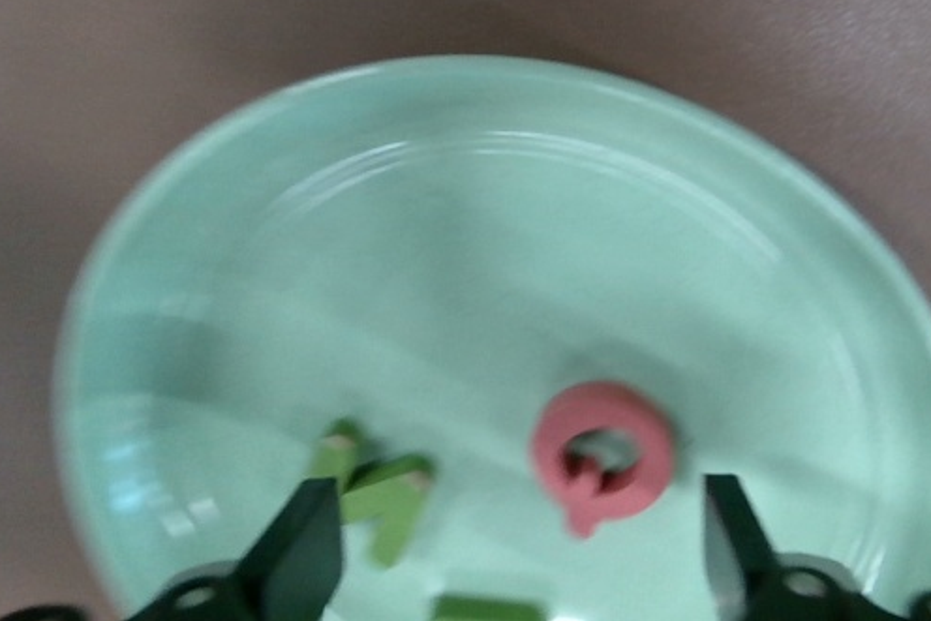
To face the red letter at column 603, row 453 head-on, the hand should translate 1.9 centimeters right and 0.8 centimeters up.
The remaining forward travel before the fingers are even with the red letter at column 603, row 453 is 0.7 centimeters.
